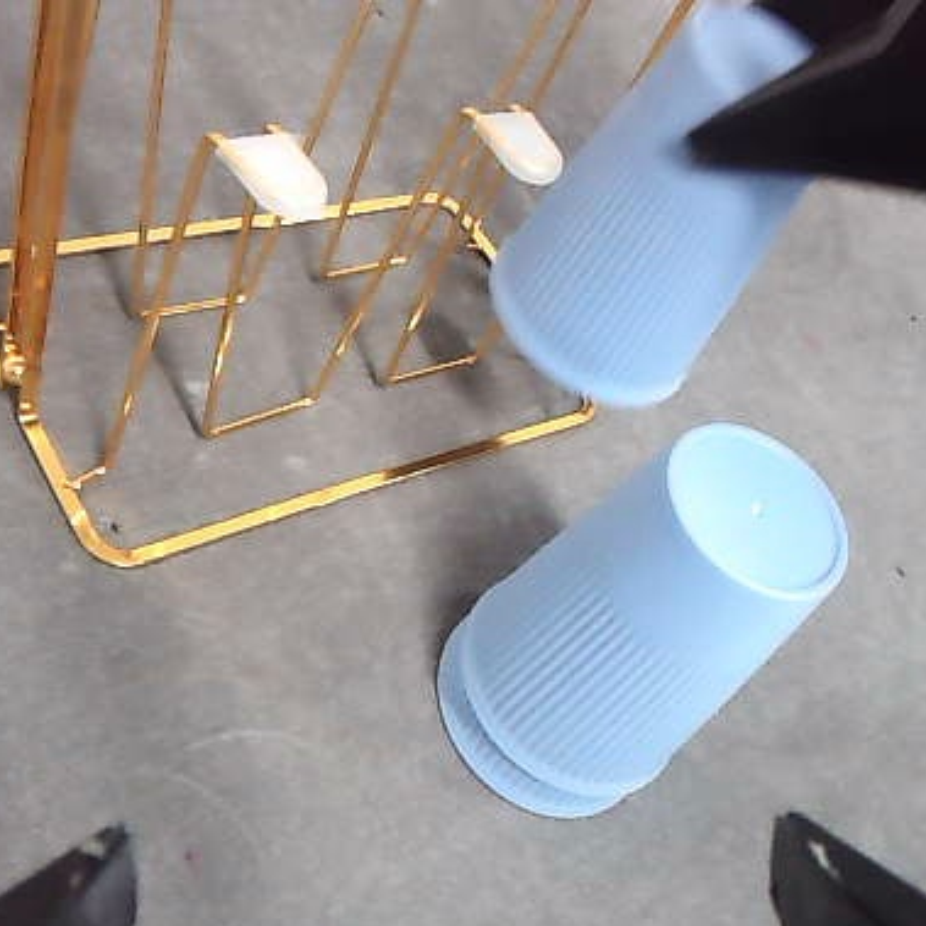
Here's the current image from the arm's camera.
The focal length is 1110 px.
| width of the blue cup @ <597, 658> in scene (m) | 0.068 |
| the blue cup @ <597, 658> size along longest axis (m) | 0.143 |
